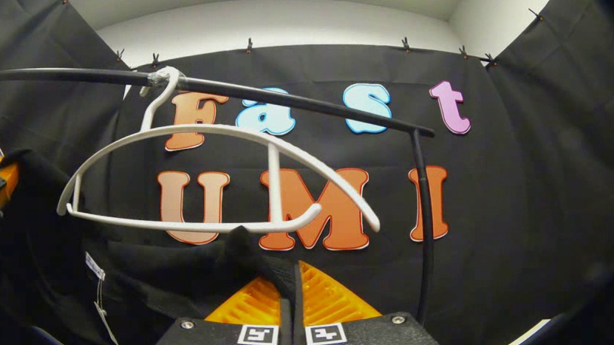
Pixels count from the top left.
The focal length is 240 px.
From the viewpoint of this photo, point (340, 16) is 170 centimeters away.
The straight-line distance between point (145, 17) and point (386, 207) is 302 centimeters.
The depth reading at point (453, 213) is 78 centimeters.
